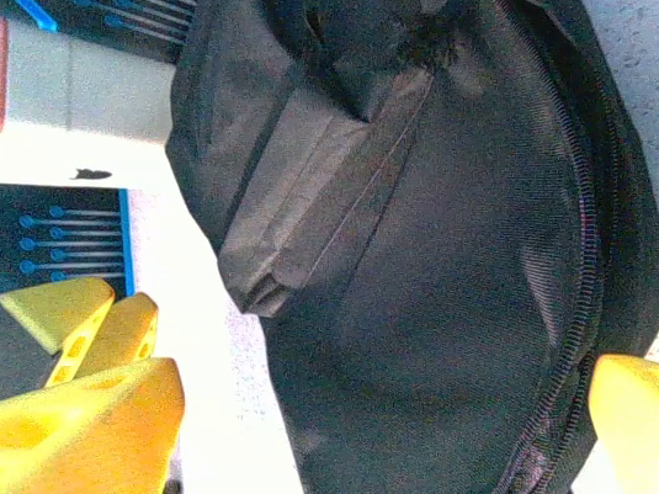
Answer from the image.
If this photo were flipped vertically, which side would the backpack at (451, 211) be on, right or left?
Right
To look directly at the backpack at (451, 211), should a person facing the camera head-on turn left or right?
Left
